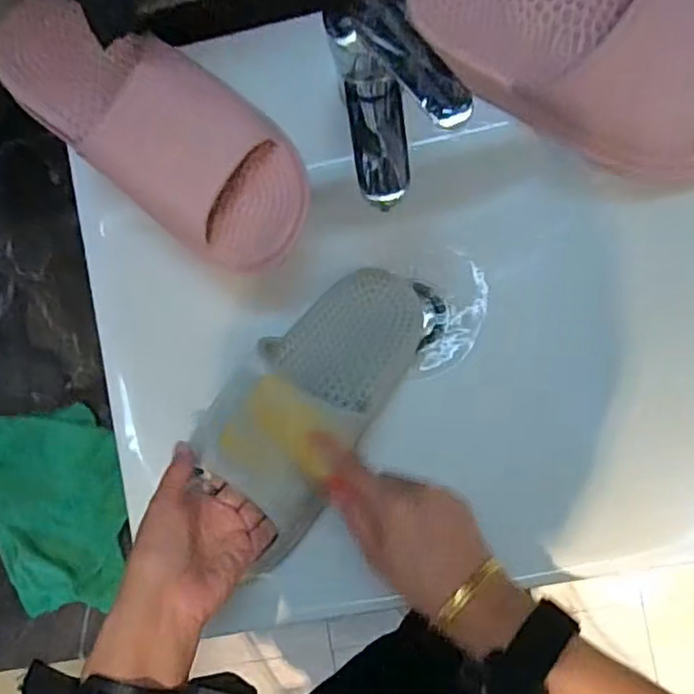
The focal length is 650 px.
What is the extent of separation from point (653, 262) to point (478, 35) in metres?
0.197

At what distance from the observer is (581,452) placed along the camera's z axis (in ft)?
1.538

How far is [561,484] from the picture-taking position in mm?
465

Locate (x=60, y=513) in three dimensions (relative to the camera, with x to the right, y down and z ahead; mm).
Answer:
(-270, 158, 600)

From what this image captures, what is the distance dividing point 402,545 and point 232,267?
238 mm

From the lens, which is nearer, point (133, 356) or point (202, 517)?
point (202, 517)

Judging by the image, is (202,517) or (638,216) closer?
(202,517)

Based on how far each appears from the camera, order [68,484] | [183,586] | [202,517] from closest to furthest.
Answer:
1. [183,586]
2. [202,517]
3. [68,484]

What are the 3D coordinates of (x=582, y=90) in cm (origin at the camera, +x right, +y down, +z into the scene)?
(15.5, -16.4, 45.5)

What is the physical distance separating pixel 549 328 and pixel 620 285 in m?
0.057

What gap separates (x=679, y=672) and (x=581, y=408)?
98.6cm

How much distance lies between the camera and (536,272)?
1.683ft

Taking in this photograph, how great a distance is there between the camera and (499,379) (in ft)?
1.693

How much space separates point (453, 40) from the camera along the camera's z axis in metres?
0.484

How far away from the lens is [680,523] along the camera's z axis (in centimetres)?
44.1

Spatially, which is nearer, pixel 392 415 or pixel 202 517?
pixel 202 517

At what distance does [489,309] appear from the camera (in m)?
0.531

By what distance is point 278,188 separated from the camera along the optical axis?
47.6 cm

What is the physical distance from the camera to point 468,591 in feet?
1.102

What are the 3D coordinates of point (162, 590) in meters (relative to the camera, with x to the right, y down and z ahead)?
(-0.104, 0.136, 0.348)

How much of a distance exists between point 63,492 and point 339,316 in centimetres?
31.5

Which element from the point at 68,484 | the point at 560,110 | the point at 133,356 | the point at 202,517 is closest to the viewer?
the point at 202,517

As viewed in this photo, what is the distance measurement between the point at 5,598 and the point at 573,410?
56.2 centimetres
